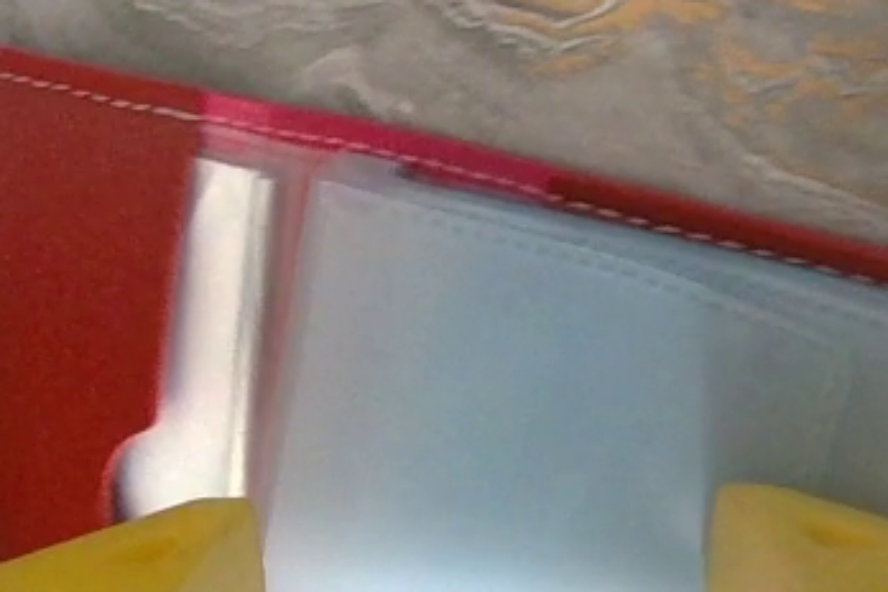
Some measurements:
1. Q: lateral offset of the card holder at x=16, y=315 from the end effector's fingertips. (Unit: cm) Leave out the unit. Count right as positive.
-6.3
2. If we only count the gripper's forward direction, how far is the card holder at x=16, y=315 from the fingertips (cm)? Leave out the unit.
4.3
